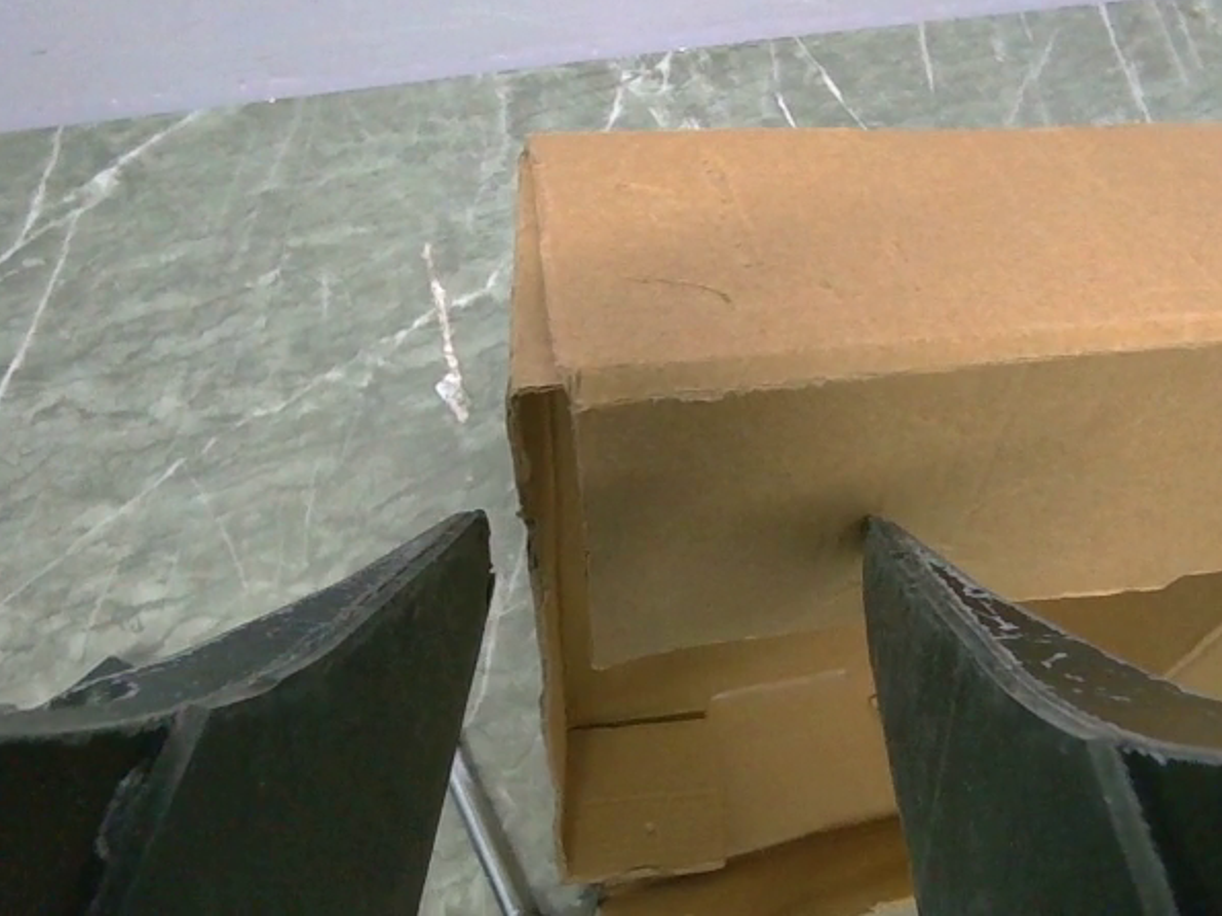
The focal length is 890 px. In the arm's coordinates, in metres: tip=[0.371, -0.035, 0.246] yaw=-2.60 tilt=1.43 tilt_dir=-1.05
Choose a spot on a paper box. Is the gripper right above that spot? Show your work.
Paper box: at (1151, 352)
Going straight down, the gripper lands at: (674, 532)
Error right in the picture ≈ 0.068 m
Error up in the picture ≈ 0.016 m
Picture right, in the arm's axes = (cos(yaw), sin(yaw)) = (cos(-2.60), sin(-2.60)) = (-0.857, -0.516)
Picture up, in the arm's axes = (-sin(yaw), cos(yaw)) = (0.516, -0.857)
Move = error right × picture right + error up × picture up = 0.068 × (-0.857, -0.516) + 0.016 × (0.516, -0.857) = (-0.050, -0.049) m
New position = tip + move = (0.371, -0.035) + (-0.050, -0.049) = (0.321, -0.084) m
Distance to move = √((-0.050)² + (-0.049)²) = 0.070 m
Lined up (within 0.02 m)? 0.070 ≥ 0.02, so no
